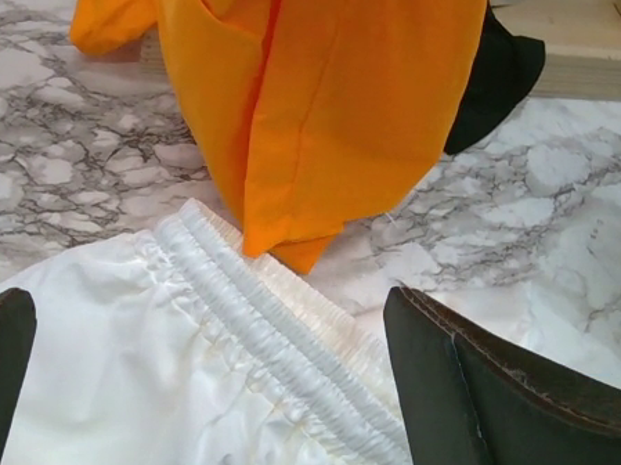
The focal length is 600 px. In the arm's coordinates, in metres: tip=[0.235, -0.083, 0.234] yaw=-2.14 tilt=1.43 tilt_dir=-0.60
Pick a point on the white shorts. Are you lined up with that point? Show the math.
White shorts: at (205, 436)
Where the gripper would land, going straight down: (141, 463)
Offset right in the picture: about 0.023 m
Offset up in the picture: about 0.001 m
Picture right, in the arm's axes = (cos(yaw), sin(yaw)) = (cos(-2.14), sin(-2.14)) = (-0.539, -0.842)
Picture up, in the arm's axes = (-sin(yaw), cos(yaw)) = (0.842, -0.539)
Move = offset right * picture right + offset up * picture up = 0.023 * (-0.539, -0.842) + 0.001 * (0.842, -0.539) = (-0.012, -0.020) m
New position = tip + move = (0.235, -0.083) + (-0.012, -0.020) = (0.223, -0.103) m
Distance to move = sqrt((-0.012)^2 + (-0.020)^2) = 0.023 m
Lined up (within 0.02 m)? 0.023 >= 0.02, so no
